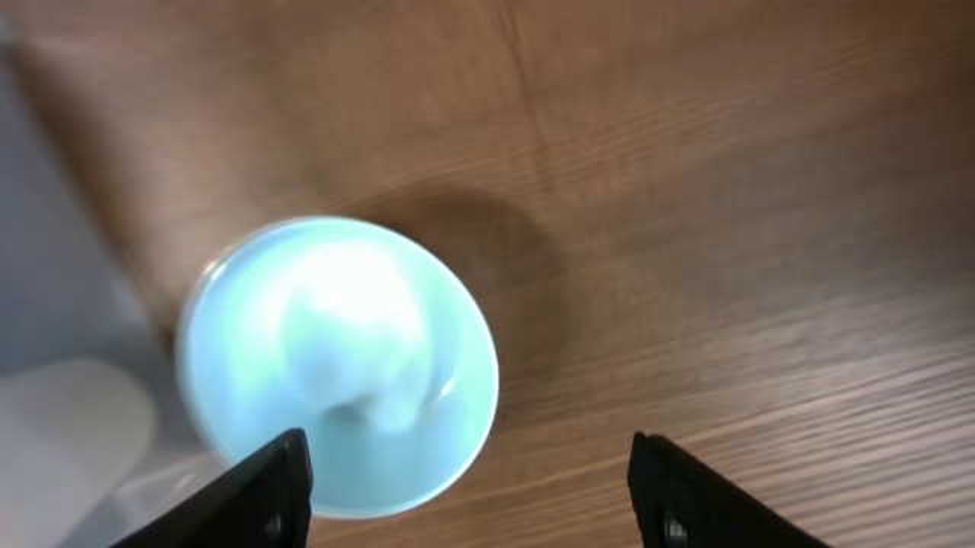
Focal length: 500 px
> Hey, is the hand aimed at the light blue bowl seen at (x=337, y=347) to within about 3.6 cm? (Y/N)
N.
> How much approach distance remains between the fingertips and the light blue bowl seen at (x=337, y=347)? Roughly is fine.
Roughly 5 in.
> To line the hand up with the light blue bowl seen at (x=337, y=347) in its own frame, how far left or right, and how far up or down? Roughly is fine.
3 in to the left and 2 in down.
